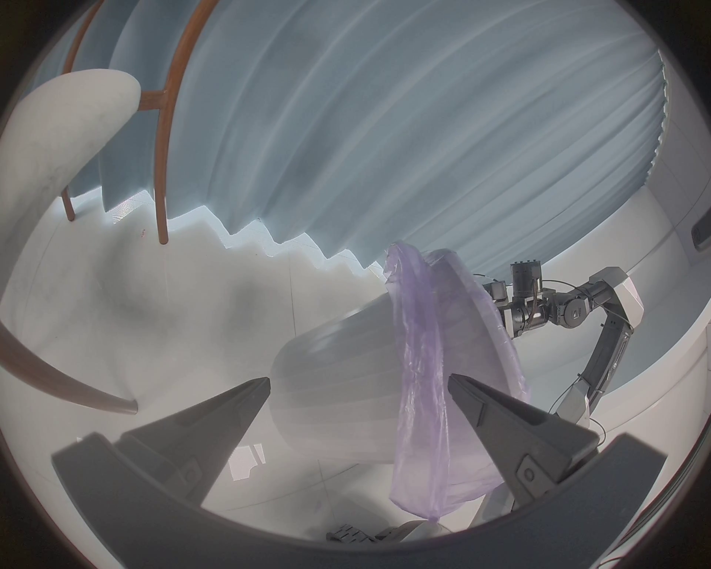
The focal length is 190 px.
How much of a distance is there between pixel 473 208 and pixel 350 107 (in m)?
0.634

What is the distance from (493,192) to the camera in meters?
0.638

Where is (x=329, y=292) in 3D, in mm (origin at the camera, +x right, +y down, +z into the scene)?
(-100, 26, 736)

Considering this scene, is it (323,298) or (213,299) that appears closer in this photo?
(213,299)

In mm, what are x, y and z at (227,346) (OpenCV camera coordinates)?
(-311, 147, 399)

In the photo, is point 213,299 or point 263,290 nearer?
point 213,299

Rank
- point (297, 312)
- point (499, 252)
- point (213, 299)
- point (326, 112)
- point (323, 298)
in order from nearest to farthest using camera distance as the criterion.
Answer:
1. point (326, 112)
2. point (213, 299)
3. point (297, 312)
4. point (323, 298)
5. point (499, 252)

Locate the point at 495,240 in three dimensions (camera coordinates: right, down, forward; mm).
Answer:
(775, -249, 904)

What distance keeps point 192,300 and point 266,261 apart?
0.266 metres

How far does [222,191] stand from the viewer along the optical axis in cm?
42.0

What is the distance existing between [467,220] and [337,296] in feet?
2.183

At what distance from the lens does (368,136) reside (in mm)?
394

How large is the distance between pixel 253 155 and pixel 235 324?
1.339 feet

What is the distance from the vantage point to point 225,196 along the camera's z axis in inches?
16.77

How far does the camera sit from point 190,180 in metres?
0.367

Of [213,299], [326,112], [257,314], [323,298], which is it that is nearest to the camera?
[326,112]

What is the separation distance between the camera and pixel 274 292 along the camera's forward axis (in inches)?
22.50

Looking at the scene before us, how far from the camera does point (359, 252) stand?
33.48 inches

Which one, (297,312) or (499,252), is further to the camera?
(499,252)

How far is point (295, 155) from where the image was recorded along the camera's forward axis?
1.442 ft

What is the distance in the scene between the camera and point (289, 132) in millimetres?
343

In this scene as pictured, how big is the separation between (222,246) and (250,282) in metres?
0.145

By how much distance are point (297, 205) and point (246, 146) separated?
208mm
